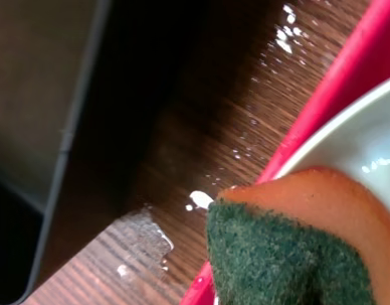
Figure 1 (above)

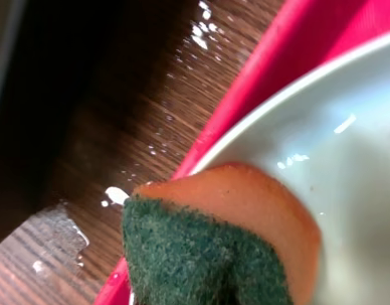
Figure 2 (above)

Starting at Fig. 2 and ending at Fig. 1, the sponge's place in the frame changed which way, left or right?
Right.
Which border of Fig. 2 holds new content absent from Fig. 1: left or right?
Right.
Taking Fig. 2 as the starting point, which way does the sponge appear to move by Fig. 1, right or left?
Right.
